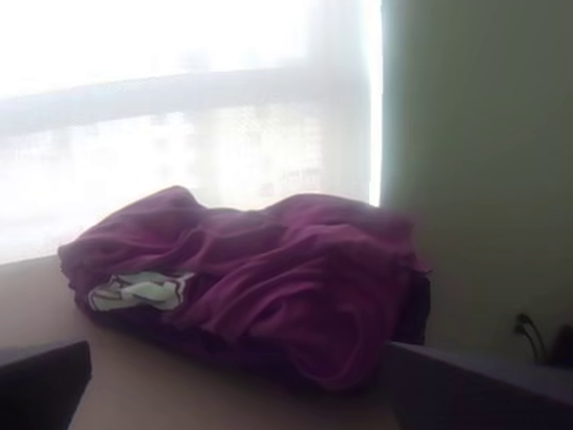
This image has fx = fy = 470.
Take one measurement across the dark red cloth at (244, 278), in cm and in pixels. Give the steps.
True span ≈ 11.3 cm
Opposite edges: (222, 363), (262, 209)
Apparent span = √((262 - 222)² + (363 - 209)²) = 159 px
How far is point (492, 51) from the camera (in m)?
0.846
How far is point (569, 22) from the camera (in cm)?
88.3
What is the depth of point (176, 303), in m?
0.314
